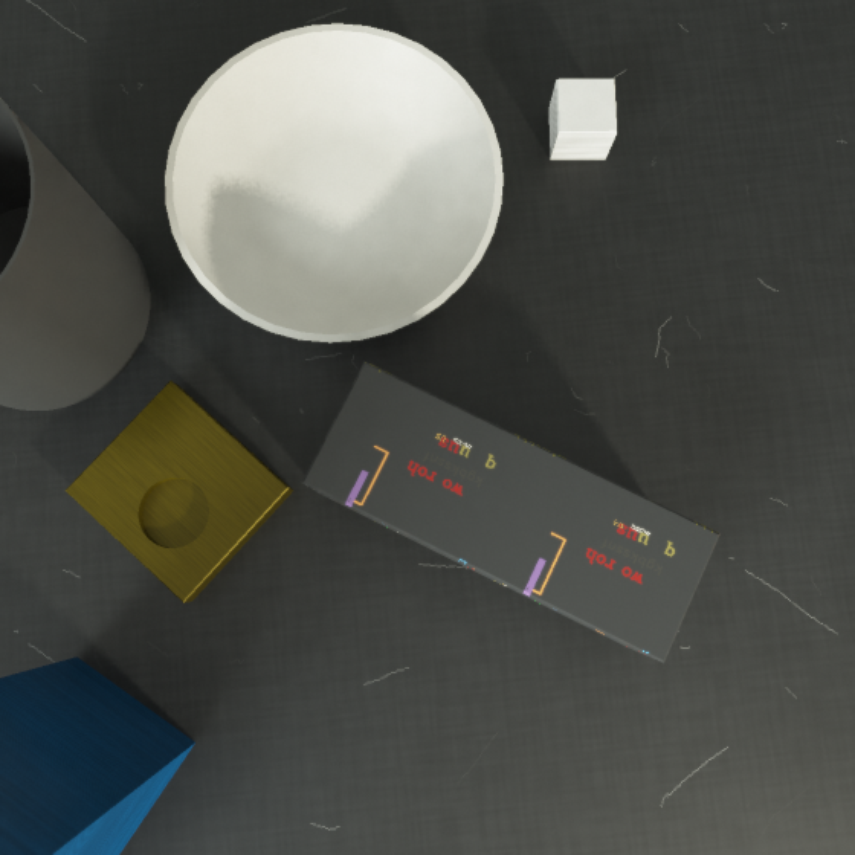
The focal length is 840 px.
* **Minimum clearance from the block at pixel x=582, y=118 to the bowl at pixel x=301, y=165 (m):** 0.025
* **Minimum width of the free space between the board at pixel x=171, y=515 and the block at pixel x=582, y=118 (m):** 0.172
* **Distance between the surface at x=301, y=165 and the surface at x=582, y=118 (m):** 0.115
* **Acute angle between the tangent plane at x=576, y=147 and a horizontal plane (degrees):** 90
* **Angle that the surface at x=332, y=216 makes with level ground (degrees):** 0
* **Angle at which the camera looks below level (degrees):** 81
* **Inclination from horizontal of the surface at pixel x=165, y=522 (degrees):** 0
